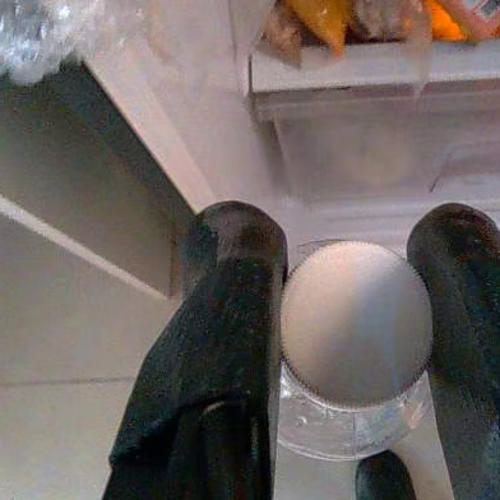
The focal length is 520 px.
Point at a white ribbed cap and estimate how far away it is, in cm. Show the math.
Position in the image: (356, 310)
Endpoints: (356, 242), (356, 407)
Size in pixels = 407 - 242 = 165 px
Physical size ~ 2.6 cm
Distance from the camera = focal length * physical size / size in pixels = 520 * 2.6 / 165 = 8.2 cm
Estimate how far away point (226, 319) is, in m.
0.066
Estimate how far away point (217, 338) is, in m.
0.063
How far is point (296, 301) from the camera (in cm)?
8.3
